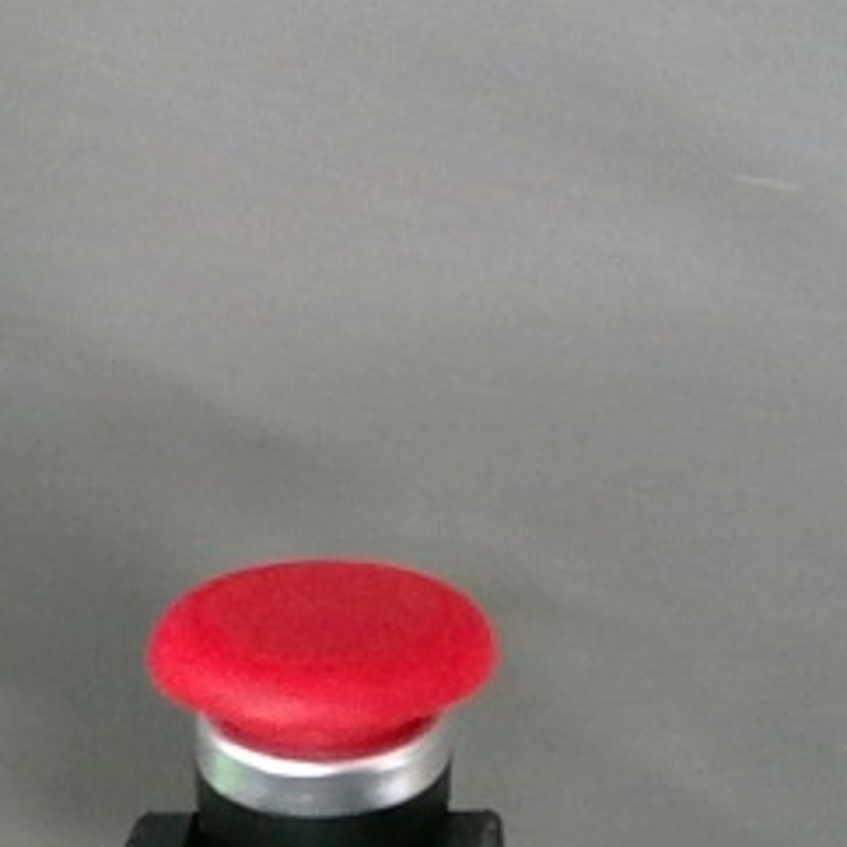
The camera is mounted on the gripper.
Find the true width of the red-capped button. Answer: 1.4 inches
